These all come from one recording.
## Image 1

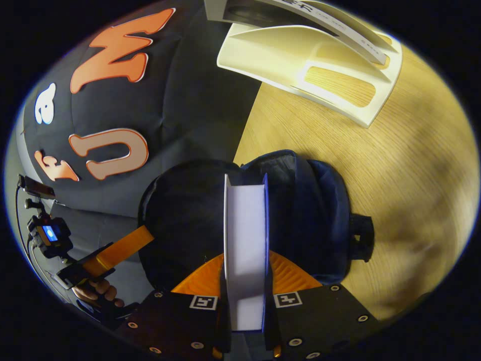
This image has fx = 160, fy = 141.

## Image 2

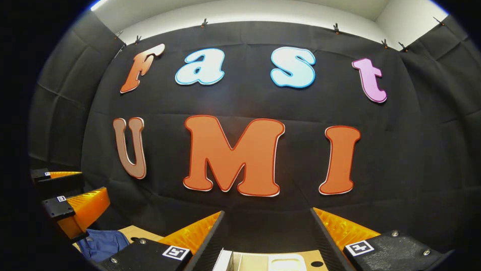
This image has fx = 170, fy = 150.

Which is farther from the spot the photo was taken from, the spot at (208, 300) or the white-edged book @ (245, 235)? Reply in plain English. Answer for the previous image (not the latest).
Between the white-edged book @ (245, 235) and the spot at (208, 300), the one that lies farther from the camera is the white-edged book @ (245, 235).
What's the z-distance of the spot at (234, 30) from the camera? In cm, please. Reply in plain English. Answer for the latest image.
The spot at (234, 30) is at a depth of 70.8 centimeters.
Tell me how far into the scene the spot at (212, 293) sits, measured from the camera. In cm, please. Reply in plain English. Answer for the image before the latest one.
The distance from the camera to the spot at (212, 293) is 7.1 centimeters.
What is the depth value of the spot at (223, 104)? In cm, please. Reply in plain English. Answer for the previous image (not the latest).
The spot at (223, 104) is at a depth of 52.0 centimeters.
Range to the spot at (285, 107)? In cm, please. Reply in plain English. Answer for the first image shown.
Looking through the camera, the spot at (285, 107) is about 35.0 centimeters away.
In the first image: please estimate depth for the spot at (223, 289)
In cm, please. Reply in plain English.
Measured from the camera, the spot at (223, 289) is 7.6 centimeters away.
